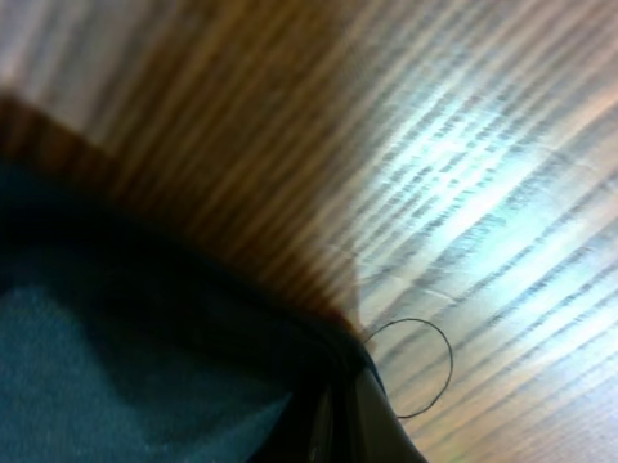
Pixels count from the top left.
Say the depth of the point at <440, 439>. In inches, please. 4.9 in, roughly.
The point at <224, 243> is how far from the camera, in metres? The camera is 0.079 m from the point at <224, 243>.
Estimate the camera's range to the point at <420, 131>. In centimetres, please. Roughly 6.8 cm.
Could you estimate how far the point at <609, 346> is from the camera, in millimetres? 105 mm or so.
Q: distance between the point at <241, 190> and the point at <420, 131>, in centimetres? Straight line: 3.2 cm.
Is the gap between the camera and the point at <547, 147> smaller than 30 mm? No
